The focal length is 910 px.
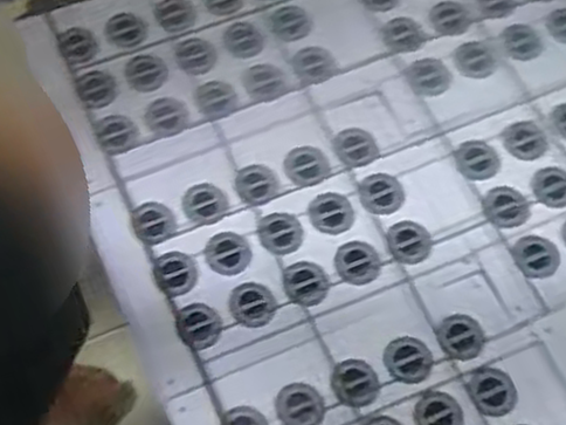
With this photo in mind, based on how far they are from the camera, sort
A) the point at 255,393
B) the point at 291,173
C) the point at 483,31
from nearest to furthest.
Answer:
the point at 255,393, the point at 291,173, the point at 483,31

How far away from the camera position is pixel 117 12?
38.03 inches

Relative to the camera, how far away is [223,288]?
86.8 cm

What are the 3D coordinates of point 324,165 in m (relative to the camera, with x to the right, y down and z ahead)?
(0.041, -0.047, 0.929)

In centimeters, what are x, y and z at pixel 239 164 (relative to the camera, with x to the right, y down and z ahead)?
(-4.5, -4.9, 92.0)

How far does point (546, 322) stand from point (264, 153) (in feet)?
1.012

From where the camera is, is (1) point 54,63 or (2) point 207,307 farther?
(1) point 54,63

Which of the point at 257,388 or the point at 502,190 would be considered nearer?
the point at 257,388

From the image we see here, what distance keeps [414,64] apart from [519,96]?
0.112 m

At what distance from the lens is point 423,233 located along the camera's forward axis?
0.917 metres

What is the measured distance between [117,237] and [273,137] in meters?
0.191

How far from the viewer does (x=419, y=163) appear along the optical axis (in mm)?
941

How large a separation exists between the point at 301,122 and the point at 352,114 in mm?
54

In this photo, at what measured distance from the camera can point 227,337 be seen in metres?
0.852

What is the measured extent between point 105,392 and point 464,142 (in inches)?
19.61

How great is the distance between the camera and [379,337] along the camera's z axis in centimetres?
87.0

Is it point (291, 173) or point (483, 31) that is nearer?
point (291, 173)

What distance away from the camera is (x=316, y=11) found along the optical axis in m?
0.998

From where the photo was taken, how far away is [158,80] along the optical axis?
3.118ft

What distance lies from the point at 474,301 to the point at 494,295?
0.82 inches

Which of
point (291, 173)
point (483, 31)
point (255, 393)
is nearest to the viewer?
point (255, 393)

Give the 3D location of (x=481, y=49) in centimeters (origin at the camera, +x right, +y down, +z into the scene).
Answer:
(21.0, -17.4, 100.8)

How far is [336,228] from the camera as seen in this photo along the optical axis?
90.7cm
